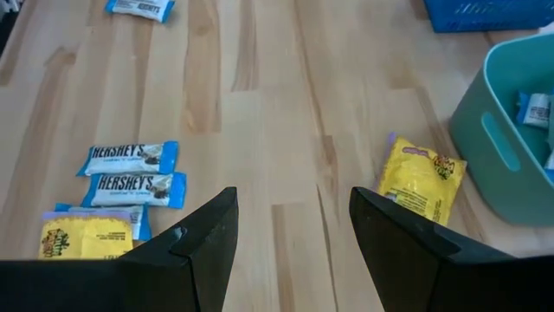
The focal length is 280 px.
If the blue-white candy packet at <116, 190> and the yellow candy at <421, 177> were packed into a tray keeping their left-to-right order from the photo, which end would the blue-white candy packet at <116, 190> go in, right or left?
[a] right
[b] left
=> [b]
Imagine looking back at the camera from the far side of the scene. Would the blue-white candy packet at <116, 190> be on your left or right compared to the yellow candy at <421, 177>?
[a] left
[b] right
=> [b]
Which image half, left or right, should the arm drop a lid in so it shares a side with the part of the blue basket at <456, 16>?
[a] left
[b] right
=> [b]
